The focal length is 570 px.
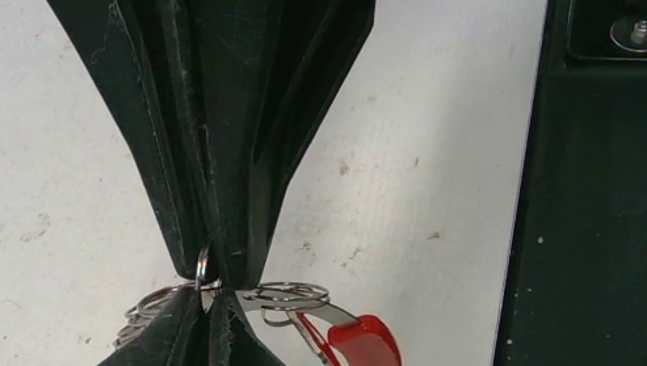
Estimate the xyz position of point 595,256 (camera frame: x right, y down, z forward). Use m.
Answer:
(0.132, 0.037, 0.302)

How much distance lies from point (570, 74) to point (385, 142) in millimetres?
111

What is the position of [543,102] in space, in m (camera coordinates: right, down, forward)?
(0.124, -0.045, 0.357)

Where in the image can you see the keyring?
(204, 265)

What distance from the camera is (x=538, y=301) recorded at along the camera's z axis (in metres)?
0.295

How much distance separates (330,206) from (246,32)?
0.249m

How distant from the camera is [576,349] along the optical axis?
0.279 meters

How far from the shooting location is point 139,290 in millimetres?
334

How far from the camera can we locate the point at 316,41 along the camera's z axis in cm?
12.7

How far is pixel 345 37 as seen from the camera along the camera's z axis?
0.465 ft

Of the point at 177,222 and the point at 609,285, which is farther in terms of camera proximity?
the point at 609,285

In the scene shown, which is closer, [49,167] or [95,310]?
[95,310]

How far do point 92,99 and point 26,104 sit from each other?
0.212ft

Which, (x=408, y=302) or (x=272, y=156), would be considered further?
(x=408, y=302)

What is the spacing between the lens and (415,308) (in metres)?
0.302

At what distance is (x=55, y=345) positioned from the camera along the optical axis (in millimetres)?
322

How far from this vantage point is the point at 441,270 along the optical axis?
12.24 inches

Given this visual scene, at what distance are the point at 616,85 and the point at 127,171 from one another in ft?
0.995
